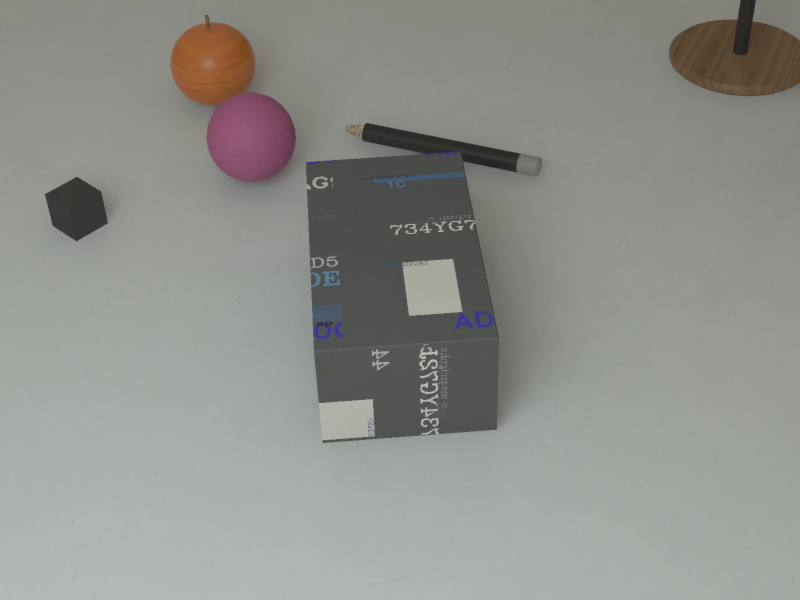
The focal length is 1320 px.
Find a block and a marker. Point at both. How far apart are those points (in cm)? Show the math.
Block: at (76, 208), depth ~ 81.6 cm
Marker: at (445, 145), depth ~ 87.8 cm
Offset across the image ~ 23.5 cm
Depth offset = 87.8 - 81.6 = 6.2 cm
Distance = sqrt(offset across the image**2 + depth offset**2) = sqrt(23.5**2 + 6.2**2) = 24.3 cm
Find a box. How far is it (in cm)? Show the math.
Pixel: (399, 299)
Edges: (312, 302), (488, 290)
Size in the image = sqrt((488 - 312)**2 + (302 - 290)**2) = 176 px
Actual size ~ 9.0 cm
Depth = focal length * actual size / size in the image = 1320 * 9.0 / 176 = 67.5 cm
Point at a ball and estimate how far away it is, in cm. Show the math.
Pixel: (251, 137)
Edges: (211, 117), (290, 157)
Size in the image = sqrt((290 - 211)**2 + (157 - 117)**2) = 89 px
Actual size ~ 5.6 cm
Depth = focal length * actual size / size in the image = 1320 * 5.6 / 89 = 83.1 cm
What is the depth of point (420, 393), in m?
0.670
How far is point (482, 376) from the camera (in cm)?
66.6
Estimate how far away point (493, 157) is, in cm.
86.7
